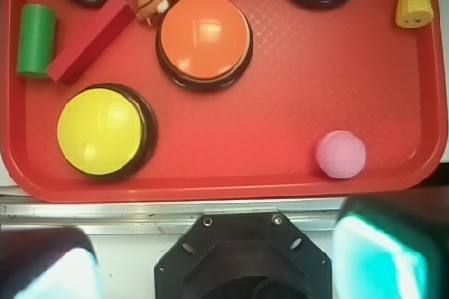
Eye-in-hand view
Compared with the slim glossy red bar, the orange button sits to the right in the photo.
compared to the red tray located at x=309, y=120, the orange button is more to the left in this shot.
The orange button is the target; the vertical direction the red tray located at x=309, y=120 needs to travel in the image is up.
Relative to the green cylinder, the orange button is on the right in the image.
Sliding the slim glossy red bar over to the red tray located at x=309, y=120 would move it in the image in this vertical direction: down.
